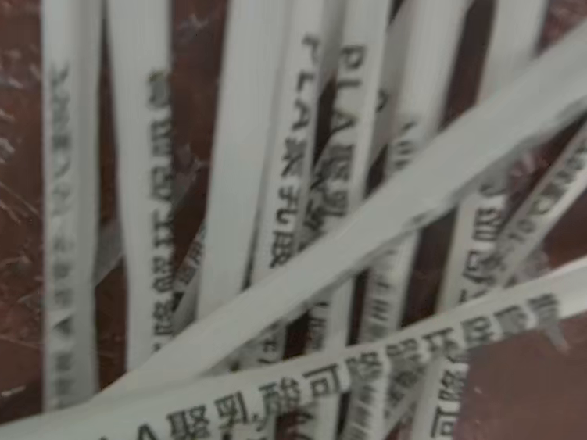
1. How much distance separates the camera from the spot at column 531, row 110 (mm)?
103mm
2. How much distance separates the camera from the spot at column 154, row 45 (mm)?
92mm
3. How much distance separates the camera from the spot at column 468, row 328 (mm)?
101mm
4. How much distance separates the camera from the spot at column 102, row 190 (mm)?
99mm
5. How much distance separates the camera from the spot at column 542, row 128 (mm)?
105mm
